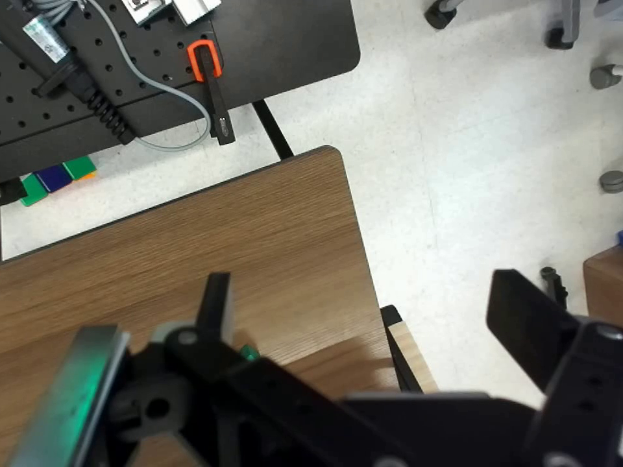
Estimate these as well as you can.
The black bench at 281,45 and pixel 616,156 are 1489 mm apart.
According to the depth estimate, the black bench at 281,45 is 526 mm from the camera.
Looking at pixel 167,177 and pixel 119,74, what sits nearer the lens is pixel 119,74.
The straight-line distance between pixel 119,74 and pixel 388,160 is 1018 mm.
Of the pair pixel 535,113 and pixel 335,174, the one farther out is pixel 535,113.
